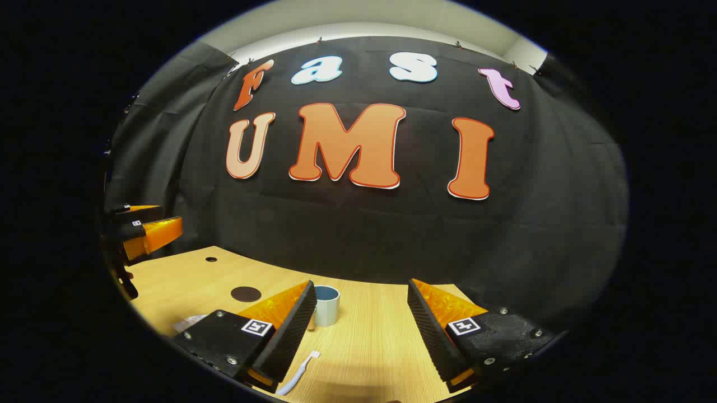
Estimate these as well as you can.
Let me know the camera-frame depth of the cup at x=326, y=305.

332 mm.

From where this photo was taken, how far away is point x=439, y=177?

541 mm.

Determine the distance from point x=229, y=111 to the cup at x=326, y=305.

1055 mm.

